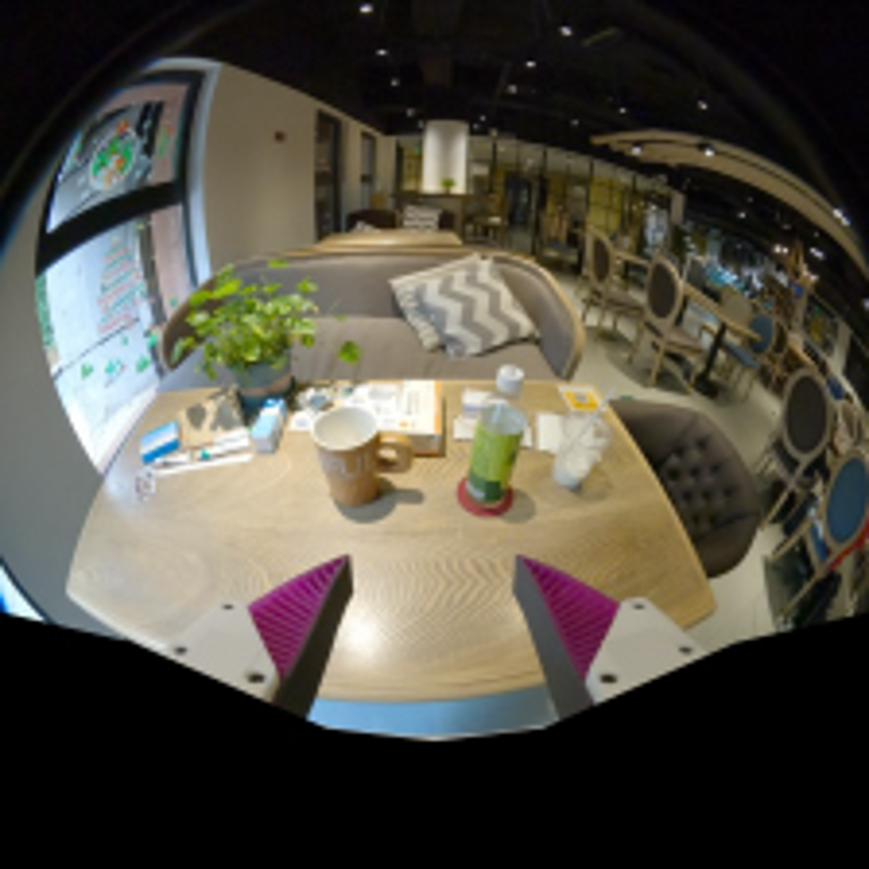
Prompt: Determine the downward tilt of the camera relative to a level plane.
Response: Approximately 42 deg.

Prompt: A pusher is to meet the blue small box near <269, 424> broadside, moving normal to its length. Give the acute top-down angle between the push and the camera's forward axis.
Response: Approximately 88 deg.

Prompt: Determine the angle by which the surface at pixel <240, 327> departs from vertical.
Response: Approximately 46 deg.

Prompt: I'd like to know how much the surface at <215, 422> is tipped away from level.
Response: Approximately 26 deg.

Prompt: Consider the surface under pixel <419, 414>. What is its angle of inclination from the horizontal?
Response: Approximately 0 deg.

